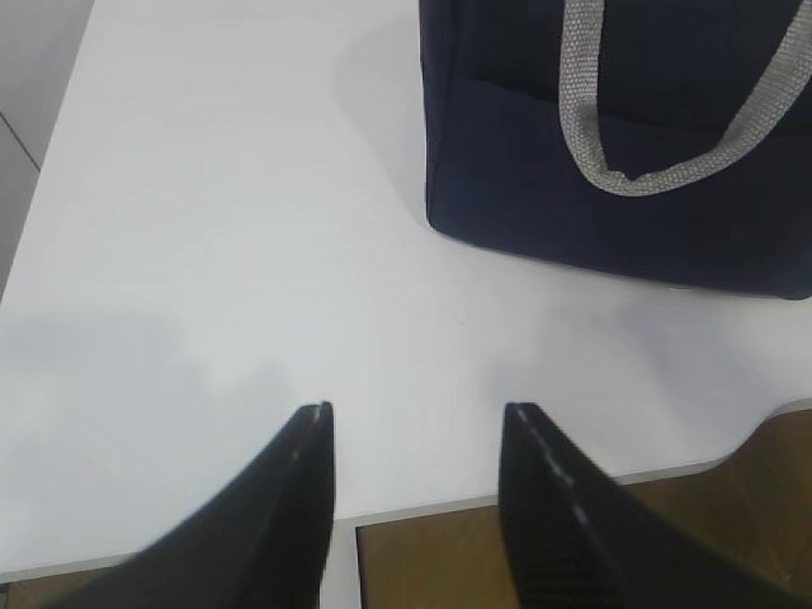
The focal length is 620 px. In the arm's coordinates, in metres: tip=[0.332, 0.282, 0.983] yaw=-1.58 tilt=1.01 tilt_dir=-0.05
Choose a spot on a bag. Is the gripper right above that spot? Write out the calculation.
Bag: at (635, 141)
Going straight down, the gripper lands at: (391, 590)
Offset right in the image ~ 0.080 m
Offset up in the image ~ 0.134 m
Image right, in the arm's axes = (cos(yaw), sin(yaw)) = (cos(-1.58), sin(-1.58)) = (-0.009, -1.000)
Image up, in the arm's axes = (-sin(yaw), cos(yaw)) = (1.000, -0.009)
Move = offset right * image right + offset up * image up = 0.080 * (-0.009, -1.000) + 0.134 * (1.000, -0.009) = (0.133, -0.081) m
Goal = tip + move = (0.332, 0.282) + (0.133, -0.081) = (0.465, 0.201) m
Distance to move = sqrt(0.133**2 + (-0.081)**2) = 0.156 m
Lined up (within 0.02 m)? 0.156 >= 0.02, so no
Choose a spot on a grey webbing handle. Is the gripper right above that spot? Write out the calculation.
Grey webbing handle: at (657, 182)
Going straight down, the gripper lands at: (391, 590)
Offset right in the image ~ 0.089 m
Offset up in the image ~ 0.122 m
Image right, in the arm's axes = (cos(yaw), sin(yaw)) = (cos(-1.58), sin(-1.58)) = (-0.009, -1.000)
Image up, in the arm's axes = (-sin(yaw), cos(yaw)) = (1.000, -0.009)
Move = offset right * image right + offset up * image up = 0.089 * (-0.009, -1.000) + 0.122 * (1.000, -0.009) = (0.121, -0.090) m
Goal = tip + move = (0.332, 0.282) + (0.121, -0.090) = (0.453, 0.192) m
Distance to move = sqrt(0.121**2 + (-0.090)**2) = 0.151 m
Lined up (within 0.02 m)? 0.151 >= 0.02, so no
